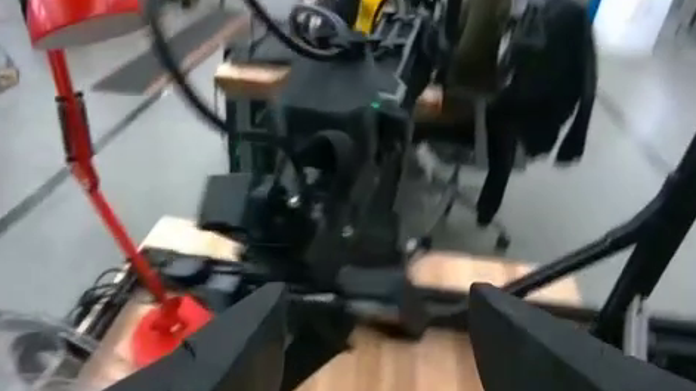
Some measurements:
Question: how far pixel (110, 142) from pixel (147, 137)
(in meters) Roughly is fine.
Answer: 0.22

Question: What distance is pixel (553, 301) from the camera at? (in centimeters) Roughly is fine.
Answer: 75

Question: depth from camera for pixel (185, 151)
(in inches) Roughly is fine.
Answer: 117

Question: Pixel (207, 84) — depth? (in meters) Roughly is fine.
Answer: 3.70

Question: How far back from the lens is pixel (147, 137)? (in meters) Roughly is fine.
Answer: 3.10

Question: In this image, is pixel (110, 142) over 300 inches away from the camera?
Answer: no

